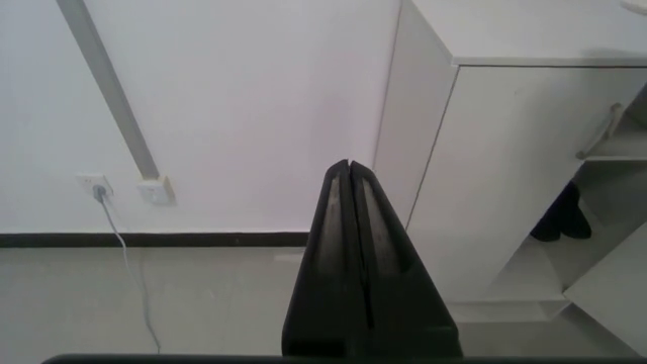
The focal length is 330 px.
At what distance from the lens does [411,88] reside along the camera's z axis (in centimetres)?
51.4

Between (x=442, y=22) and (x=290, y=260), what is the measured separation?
2.552 ft

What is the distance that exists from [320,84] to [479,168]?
0.350 meters

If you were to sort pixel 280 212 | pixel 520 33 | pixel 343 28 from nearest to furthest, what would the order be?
pixel 520 33 → pixel 343 28 → pixel 280 212

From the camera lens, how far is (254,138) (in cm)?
75.9

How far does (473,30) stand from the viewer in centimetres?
39.6

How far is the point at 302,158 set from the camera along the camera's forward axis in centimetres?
80.5

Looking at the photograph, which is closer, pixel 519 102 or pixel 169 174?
pixel 519 102

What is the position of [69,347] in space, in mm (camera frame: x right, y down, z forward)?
(-642, 410, 835)

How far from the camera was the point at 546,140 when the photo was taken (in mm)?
439

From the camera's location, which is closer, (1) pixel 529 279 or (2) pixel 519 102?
(2) pixel 519 102

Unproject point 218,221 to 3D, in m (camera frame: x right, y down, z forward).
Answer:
(-0.303, 0.105, 0.970)

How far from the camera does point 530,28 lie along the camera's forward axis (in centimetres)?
39.5

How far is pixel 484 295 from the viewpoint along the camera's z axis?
2.727 ft

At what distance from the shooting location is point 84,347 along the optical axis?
83.4cm

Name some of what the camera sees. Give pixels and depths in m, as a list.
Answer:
- handle (604, 128): 0.435 m

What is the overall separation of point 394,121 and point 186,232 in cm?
71.2

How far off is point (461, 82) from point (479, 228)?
1.014ft
